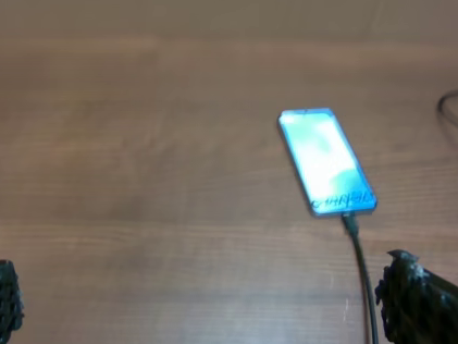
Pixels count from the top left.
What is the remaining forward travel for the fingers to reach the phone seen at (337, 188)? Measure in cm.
Around 27.3 centimeters forward.
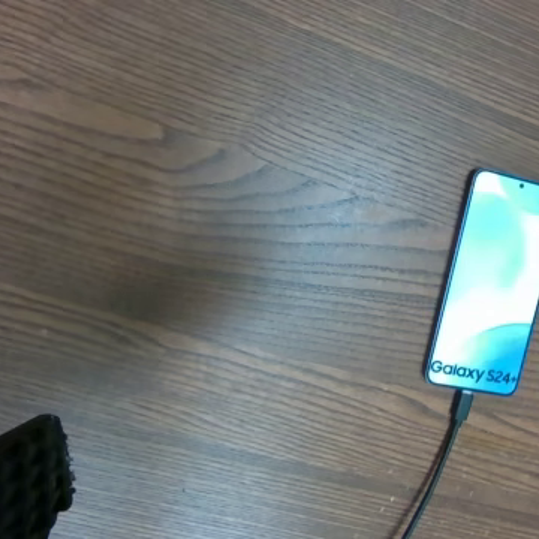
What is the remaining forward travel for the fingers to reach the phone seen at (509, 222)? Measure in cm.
Around 25.0 centimeters forward.
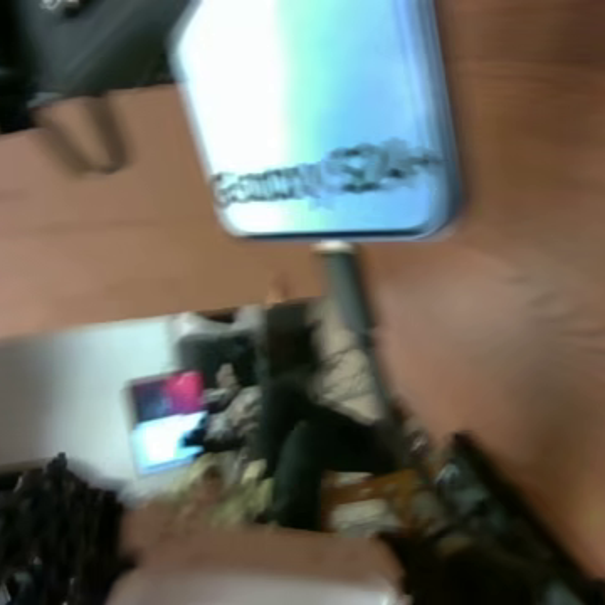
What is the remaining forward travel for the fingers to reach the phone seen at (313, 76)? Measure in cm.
Around 4.3 centimeters forward.
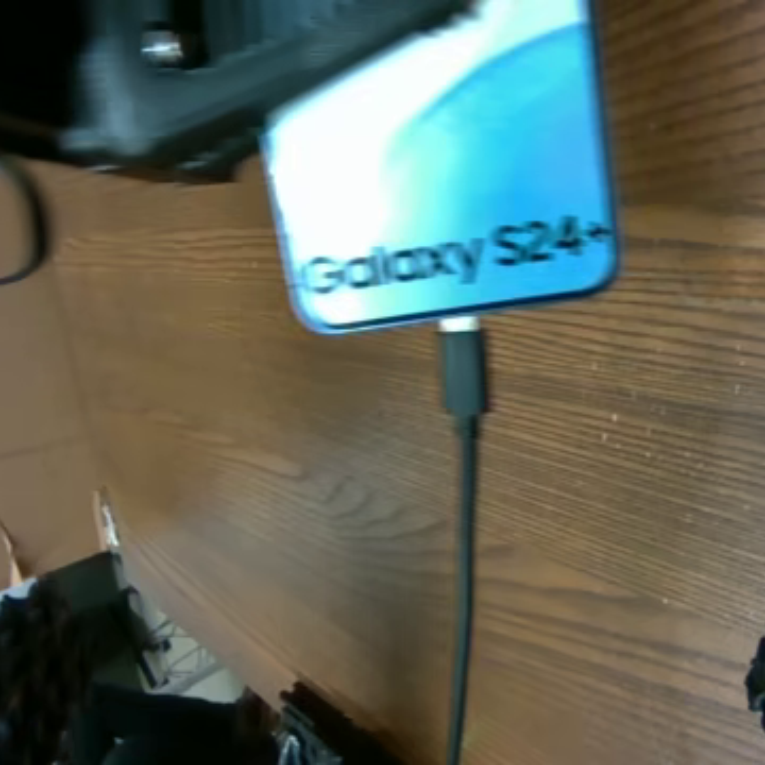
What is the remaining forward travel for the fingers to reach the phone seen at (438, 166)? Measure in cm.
Around 8.6 centimeters forward.
